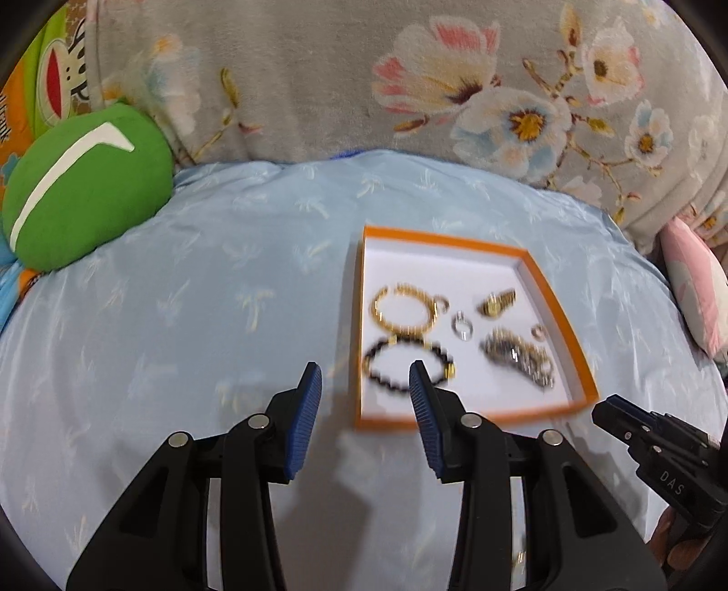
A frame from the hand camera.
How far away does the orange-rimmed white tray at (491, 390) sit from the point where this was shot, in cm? Roughly 20.1cm from the viewpoint.
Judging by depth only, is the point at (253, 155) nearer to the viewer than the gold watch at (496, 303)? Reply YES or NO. NO
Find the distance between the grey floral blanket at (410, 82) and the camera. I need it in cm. The depth is 31.3cm.
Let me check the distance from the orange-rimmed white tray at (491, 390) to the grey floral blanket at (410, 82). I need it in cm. Looks like 40.1cm.
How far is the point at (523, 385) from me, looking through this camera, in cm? Depth: 20.5cm.
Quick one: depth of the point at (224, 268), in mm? 266mm.
